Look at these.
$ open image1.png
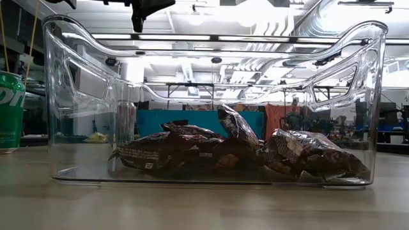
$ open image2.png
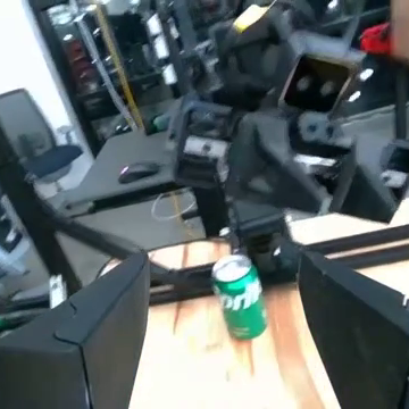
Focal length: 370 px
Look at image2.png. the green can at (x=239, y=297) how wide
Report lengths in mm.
Close to 63 millimeters.

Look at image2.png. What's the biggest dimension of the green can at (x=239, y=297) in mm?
I'd put the green can at (x=239, y=297) at 133 millimeters.

